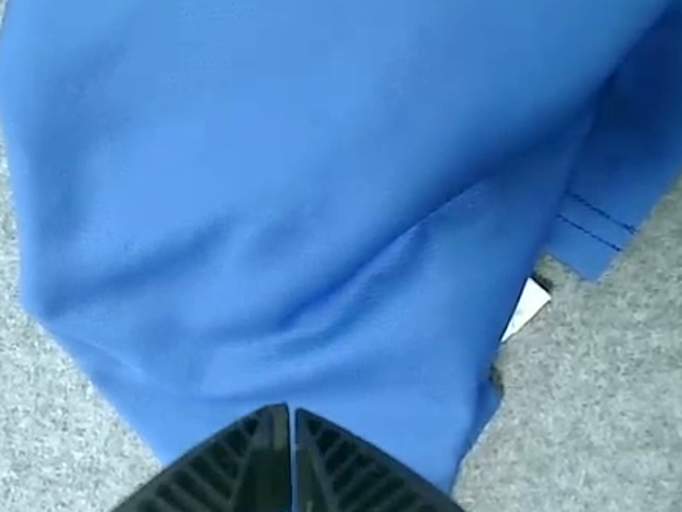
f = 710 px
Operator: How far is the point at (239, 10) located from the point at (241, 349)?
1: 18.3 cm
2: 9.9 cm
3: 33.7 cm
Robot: 2
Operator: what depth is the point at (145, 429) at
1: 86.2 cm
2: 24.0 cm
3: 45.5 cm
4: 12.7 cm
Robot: 2
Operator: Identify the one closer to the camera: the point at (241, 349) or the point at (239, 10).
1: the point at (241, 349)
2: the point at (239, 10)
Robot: 2
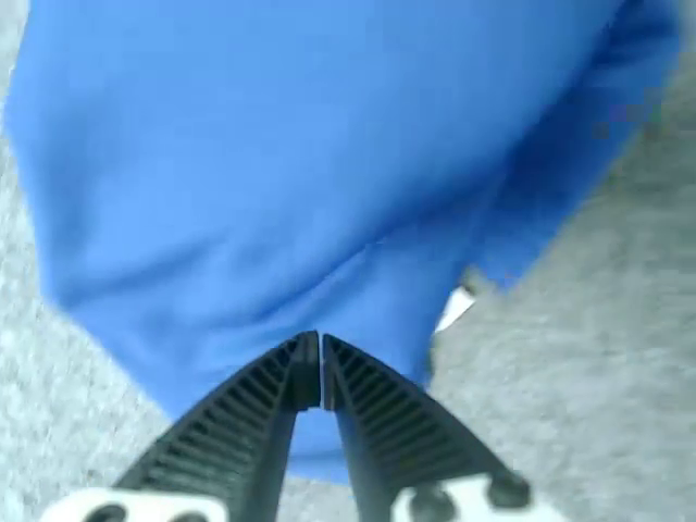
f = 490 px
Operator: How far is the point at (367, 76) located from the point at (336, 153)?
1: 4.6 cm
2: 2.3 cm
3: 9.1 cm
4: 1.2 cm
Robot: 2
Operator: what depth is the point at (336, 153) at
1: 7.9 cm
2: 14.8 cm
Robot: 2
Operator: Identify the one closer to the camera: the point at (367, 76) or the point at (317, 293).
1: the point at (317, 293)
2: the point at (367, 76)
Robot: 2
